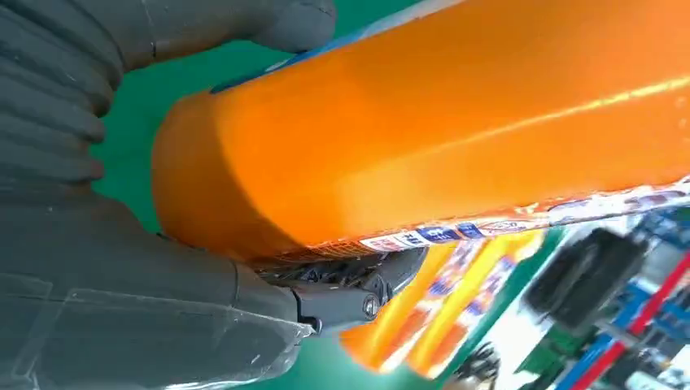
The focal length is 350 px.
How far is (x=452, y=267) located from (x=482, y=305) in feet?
0.43

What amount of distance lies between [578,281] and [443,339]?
1.713ft

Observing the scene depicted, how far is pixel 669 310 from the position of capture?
1.90 m

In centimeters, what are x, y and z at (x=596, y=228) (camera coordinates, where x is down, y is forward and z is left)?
(7.5, 84.3, -60.7)

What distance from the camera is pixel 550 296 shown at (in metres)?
0.72

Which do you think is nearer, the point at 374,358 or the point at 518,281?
the point at 374,358

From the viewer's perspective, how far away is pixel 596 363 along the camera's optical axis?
6.456 ft

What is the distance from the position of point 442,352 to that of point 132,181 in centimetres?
38.0

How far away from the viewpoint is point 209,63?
191 mm

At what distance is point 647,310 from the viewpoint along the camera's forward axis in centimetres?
191.1

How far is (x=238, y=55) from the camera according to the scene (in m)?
0.20

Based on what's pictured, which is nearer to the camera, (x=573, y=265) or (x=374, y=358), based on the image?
(x=374, y=358)

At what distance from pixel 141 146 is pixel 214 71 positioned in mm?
58

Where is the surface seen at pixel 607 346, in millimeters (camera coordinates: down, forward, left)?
(853, 1992, -1498)

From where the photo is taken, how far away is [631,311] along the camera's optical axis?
6.654 feet

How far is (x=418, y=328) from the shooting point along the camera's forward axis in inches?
13.44

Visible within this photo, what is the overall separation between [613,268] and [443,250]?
2.230 ft

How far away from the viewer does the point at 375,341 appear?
1.064 feet

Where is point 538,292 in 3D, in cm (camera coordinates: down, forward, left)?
(19.8, 73.3, -40.4)

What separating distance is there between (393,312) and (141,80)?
10.51 inches

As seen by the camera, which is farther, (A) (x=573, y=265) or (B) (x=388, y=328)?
(A) (x=573, y=265)
